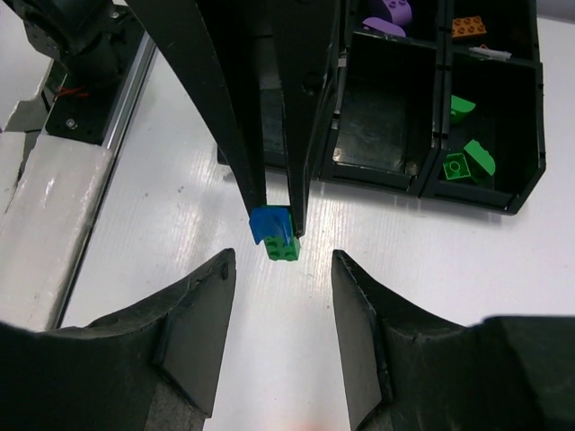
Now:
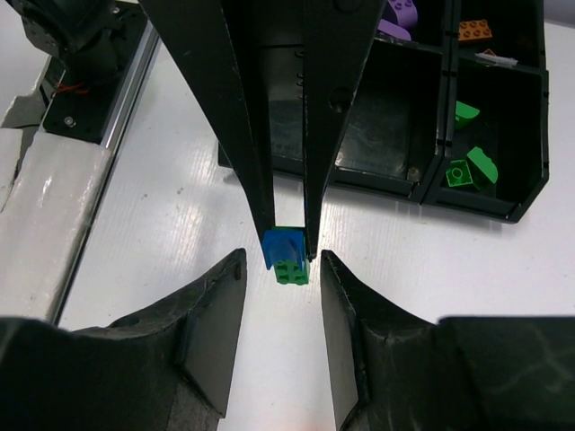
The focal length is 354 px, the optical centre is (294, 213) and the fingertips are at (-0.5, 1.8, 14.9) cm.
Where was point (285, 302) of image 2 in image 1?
[286, 297]
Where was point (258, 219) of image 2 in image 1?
[246, 198]
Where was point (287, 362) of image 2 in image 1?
[289, 357]
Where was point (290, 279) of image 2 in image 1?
[280, 255]
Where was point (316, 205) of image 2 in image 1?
[299, 182]
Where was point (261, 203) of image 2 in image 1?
[249, 182]
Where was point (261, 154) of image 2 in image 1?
[248, 138]
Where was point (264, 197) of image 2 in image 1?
[251, 176]
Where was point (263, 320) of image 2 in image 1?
[264, 315]
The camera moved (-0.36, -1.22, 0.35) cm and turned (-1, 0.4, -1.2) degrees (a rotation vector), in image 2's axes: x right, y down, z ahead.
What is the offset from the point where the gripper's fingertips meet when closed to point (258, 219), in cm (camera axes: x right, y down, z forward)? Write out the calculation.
Same point in image 1: (246, 198)
Lens distortion: small
Without the rotation = (246, 198) rotated by (1, -0.4, 1.2) degrees = (244, 191)
Parallax in y = 191 - 219 = -28 px
Pixels from centre = 191 - 213 = -22 px
Depth = (focal length * move down - pixels from centre * move ahead) / parallax = (354 * (-1.22) - (-22) * 0.35) / (-28) = (-431.88 - (-7.7)) / (-28) = -424.18 / (-28) = 15.1 cm
Right of the camera = (x - centre x) * depth / focal length = (258 - 294) * 15.1 / 354 = -1.5 cm
Down from the camera = (y - centre y) * depth / focal length = (219 - 213) * 15.1 / 354 = 0.3 cm
Offset = (right, down, depth) - fingertips = (-1.5, 0.3, 15.1) - (-0.5, 1.8, 14.9) = (-1.0, -1.5, 0.2) cm
Between the fingers? maybe
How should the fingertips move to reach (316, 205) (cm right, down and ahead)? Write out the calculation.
Same point in image 1: (299, 182)
Lens distortion: small
Without the rotation = (299, 182) rotated by (1, -0.4, 1.2) degrees = (297, 176)
Parallax in y = 176 - 205 = -29 px
Pixels from centre = 176 - 213 = -37 px
Depth = (focal length * move down - pixels from centre * move ahead) / parallax = (354 * (-1.22) - (-37) * 0.35) / (-29) = (-431.88 - (-12.95)) / (-29) = -418.93 / (-29) = 14.4 cm
Right of the camera = (x - centre x) * depth / focal length = (316 - 294) * 14.4 / 354 = 0.9 cm
Down from the camera = (y - centre y) * depth / focal length = (205 - 213) * 14.4 / 354 = -0.3 cm
Offset = (right, down, depth) - fingertips = (0.9, -0.3, 14.4) - (-0.5, 1.8, 14.9) = (1.4, -2.1, -0.5) cm
Between the fingers? maybe
